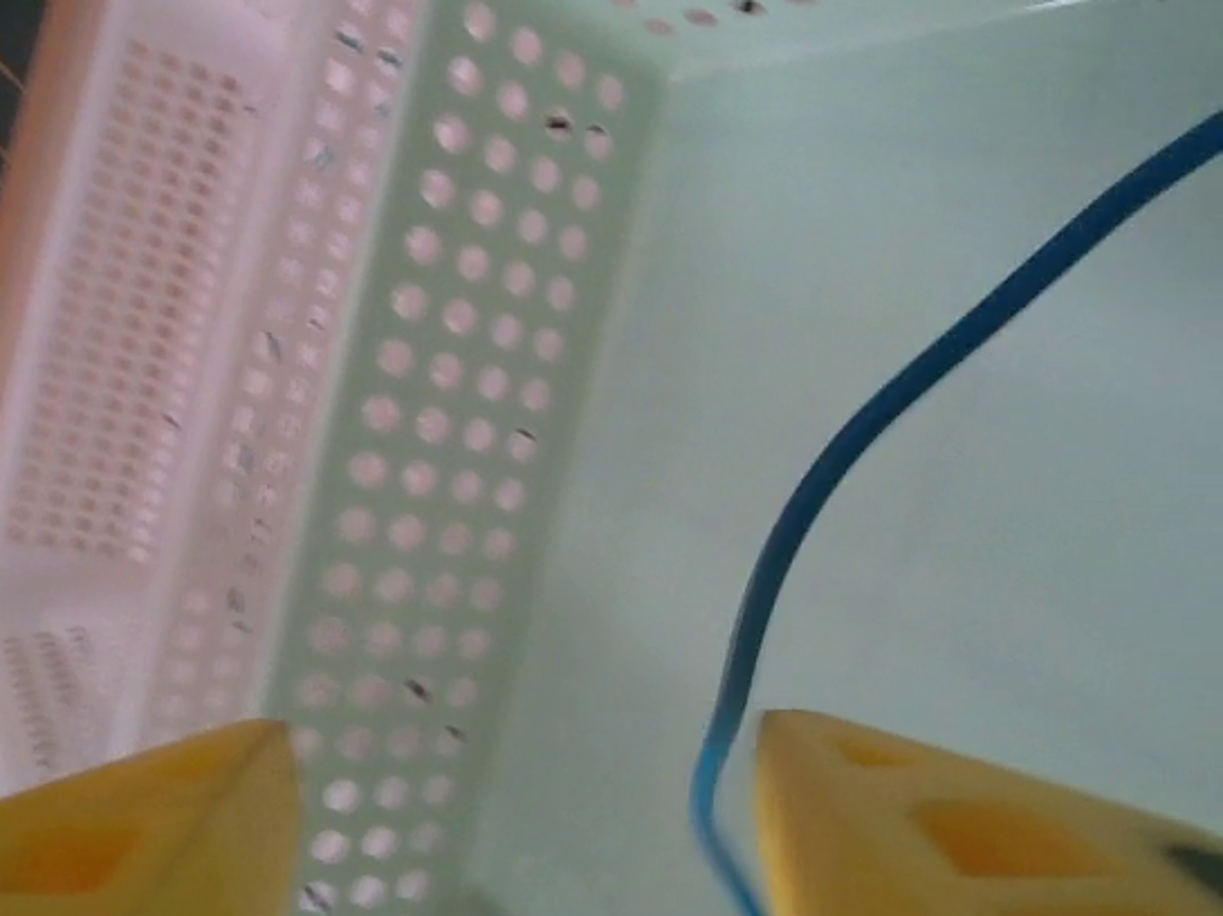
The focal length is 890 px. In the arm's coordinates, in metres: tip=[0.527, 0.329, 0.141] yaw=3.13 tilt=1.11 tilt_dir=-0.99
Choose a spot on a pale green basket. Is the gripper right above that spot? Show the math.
Pale green basket: at (732, 133)
Going straight down, the gripper lands at: (993, 763)
Error right in the picture: about -0.031 m
Error up in the picture: about 0.160 m
Picture right, in the arm's axes = (cos(yaw), sin(yaw)) = (cos(3.13), sin(3.13)) = (-1.000, 0.012)
Picture up, in the arm's axes = (-sin(yaw), cos(yaw)) = (-0.012, -1.000)
Move = error right * picture right + error up * picture up = -0.031 * (-1.000, 0.012) + 0.160 * (-0.012, -1.000) = (0.029, -0.160) m
Goal = tip + move = (0.527, 0.329) + (0.029, -0.160) = (0.556, 0.169) m
Distance to move = sqrt(0.029^2 + (-0.160)^2) = 0.163 m
Lined up (within 0.02 m)? 0.163 >= 0.02, so no
